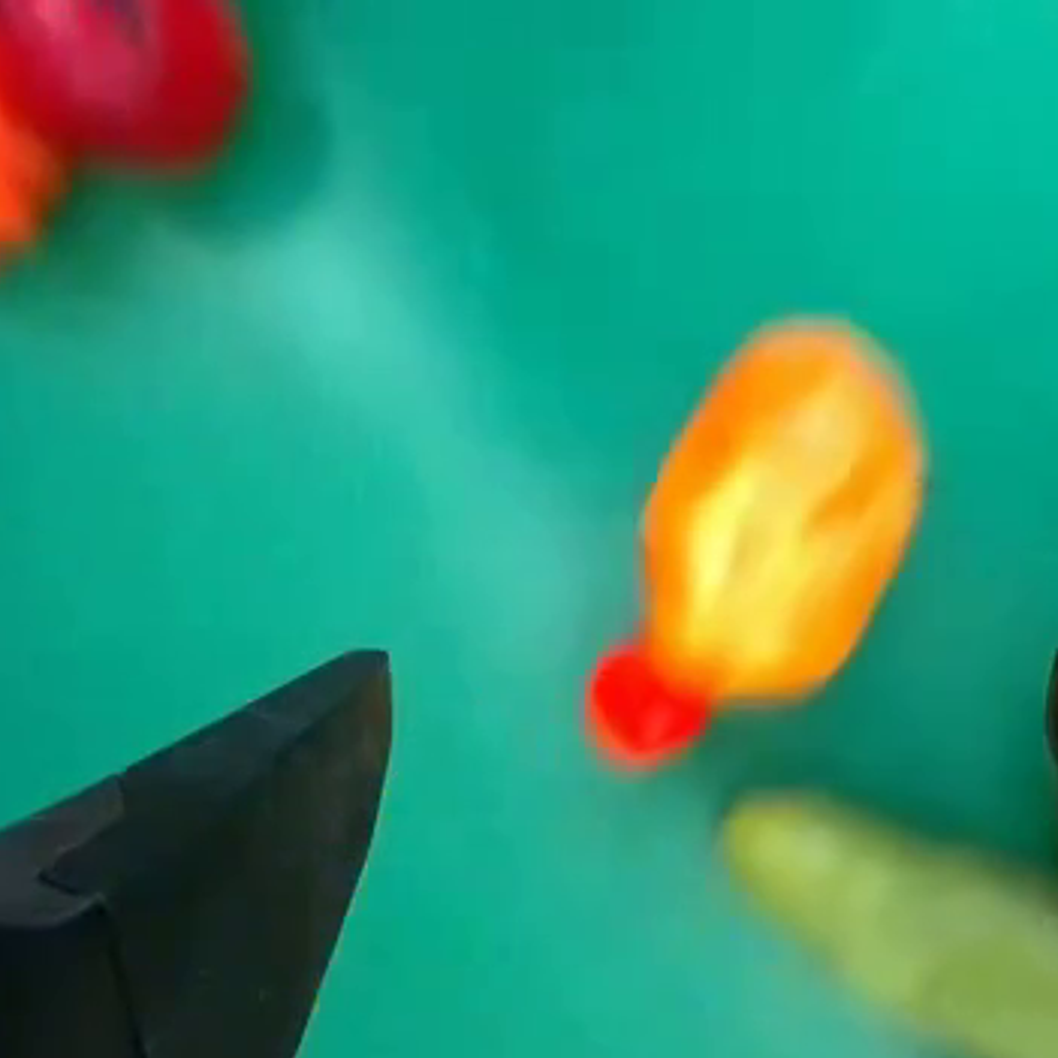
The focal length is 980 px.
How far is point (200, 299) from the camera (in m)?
0.31
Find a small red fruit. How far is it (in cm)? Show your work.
Pixel: (643, 703)
Edges: (591, 674), (680, 750)
Apparent span = sqrt((680 - 591)^2 + (750 - 674)^2) = 117 px
Real span: about 3.0 cm
Depth = focal length * real span / apparent span = 980 * 3.0 / 117 = 25.1 cm
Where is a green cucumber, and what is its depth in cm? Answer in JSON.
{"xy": [960, 935], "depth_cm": 21.9}
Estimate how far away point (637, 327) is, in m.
0.29
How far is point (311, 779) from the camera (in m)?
0.09
